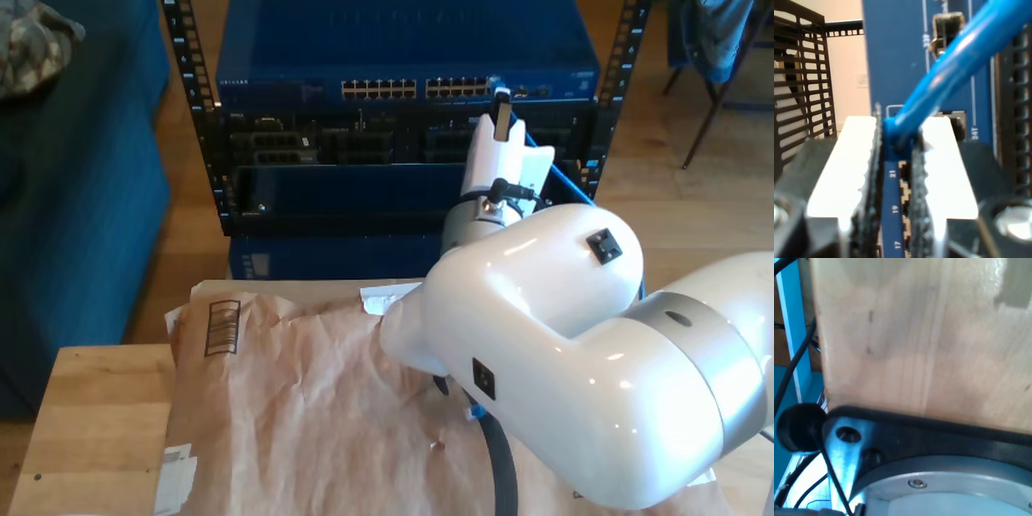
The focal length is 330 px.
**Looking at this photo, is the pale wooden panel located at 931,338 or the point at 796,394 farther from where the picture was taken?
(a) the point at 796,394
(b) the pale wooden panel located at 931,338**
a

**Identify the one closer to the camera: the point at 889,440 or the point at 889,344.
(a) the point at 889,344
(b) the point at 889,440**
a

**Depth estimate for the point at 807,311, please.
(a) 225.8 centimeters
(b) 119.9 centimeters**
b

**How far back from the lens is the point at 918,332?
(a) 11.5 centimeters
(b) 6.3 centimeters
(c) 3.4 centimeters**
a

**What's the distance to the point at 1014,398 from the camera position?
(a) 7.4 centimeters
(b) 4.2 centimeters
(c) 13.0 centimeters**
c

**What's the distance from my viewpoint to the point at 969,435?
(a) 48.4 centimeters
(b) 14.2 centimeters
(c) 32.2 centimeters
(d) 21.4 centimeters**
b

